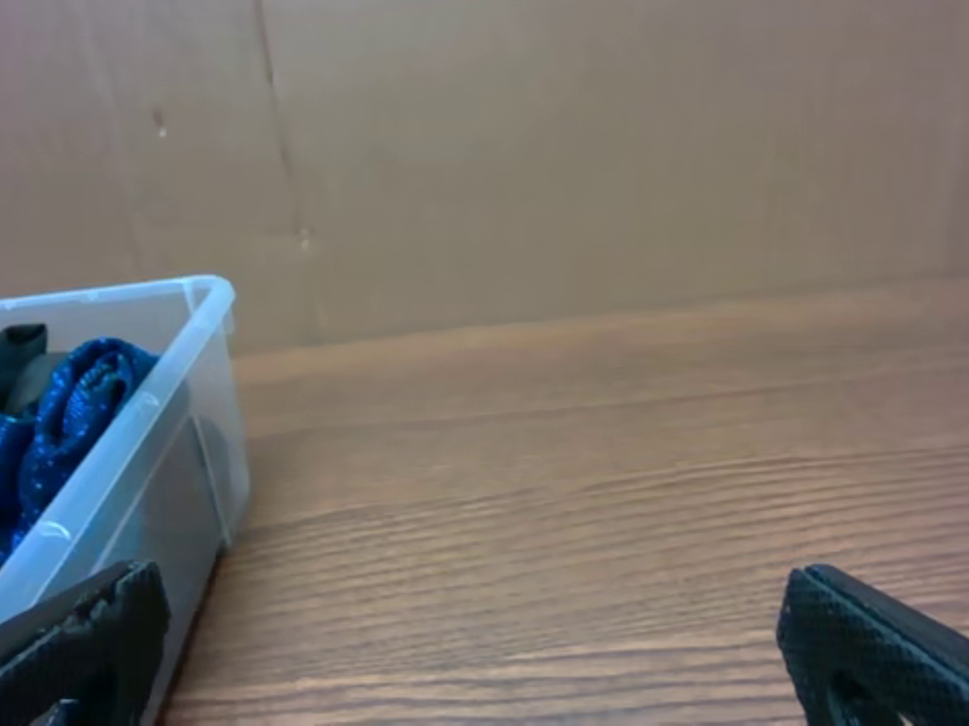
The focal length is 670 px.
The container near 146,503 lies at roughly twenty-seven centimetres from the camera.
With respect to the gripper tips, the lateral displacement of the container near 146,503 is thirteen centimetres to the left.
